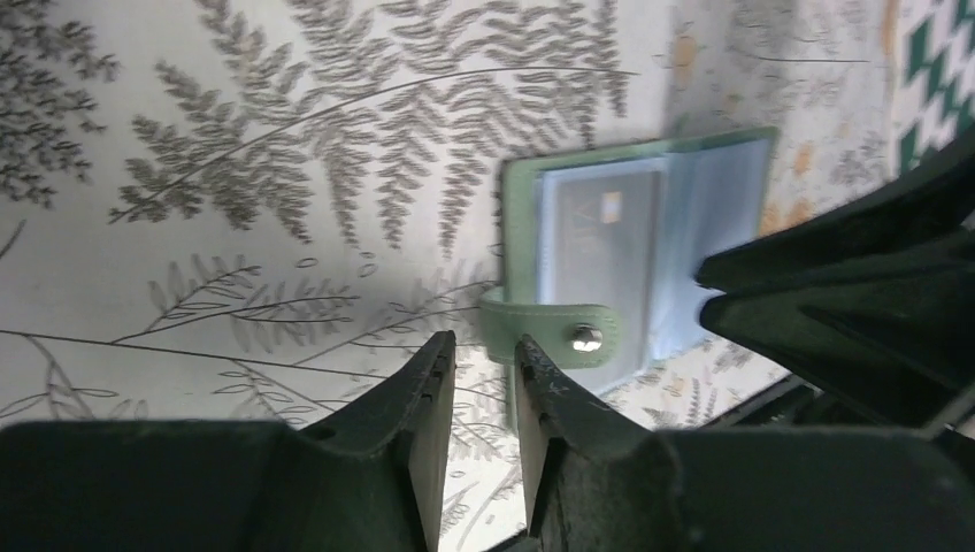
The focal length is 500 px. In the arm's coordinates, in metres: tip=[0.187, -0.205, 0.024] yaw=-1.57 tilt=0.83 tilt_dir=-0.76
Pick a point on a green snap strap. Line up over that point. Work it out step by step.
Green snap strap: pixel (550, 334)
Going straight down, the gripper lands at: (455, 327)
Gap right in the picture ≈ 0.021 m
Gap up in the picture ≈ 0.000 m
Picture right, in the arm's axes = (cos(yaw), sin(yaw)) = (cos(-1.57), sin(-1.57)) = (0.001, -1.000)
Picture up, in the arm's axes = (-sin(yaw), cos(yaw)) = (1.000, 0.001)
Move = gap right * picture right + gap up * picture up = 0.021 * (0.001, -1.000) + 0.000 * (1.000, 0.001) = (0.000, -0.021) m
Target = tip + move = (0.187, -0.205) + (0.000, -0.021) = (0.187, -0.226) m
Distance to move = sqrt(0.000^2 + (-0.021)^2) = 0.021 m
Lined up before the move (within 0.02 m)? 0.021 >= 0.02, so no
